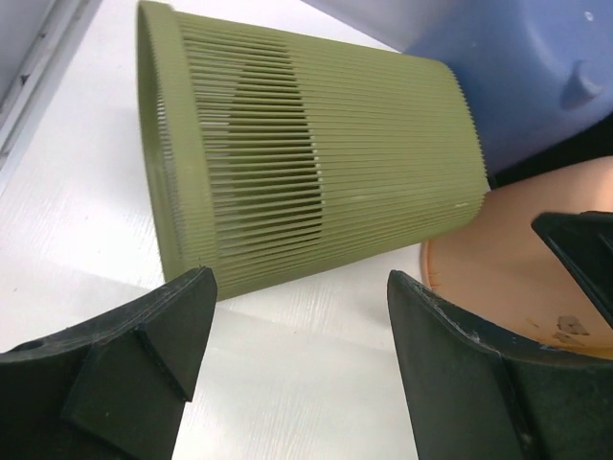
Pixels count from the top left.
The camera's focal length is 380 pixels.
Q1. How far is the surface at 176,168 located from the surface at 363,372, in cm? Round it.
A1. 39

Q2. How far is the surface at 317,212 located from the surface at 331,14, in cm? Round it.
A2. 47

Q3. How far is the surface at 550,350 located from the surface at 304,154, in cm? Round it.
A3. 23

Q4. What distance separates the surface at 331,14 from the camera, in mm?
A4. 605

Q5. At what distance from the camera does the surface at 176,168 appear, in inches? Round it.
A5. 9

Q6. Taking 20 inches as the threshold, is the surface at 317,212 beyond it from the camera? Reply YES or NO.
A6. NO.

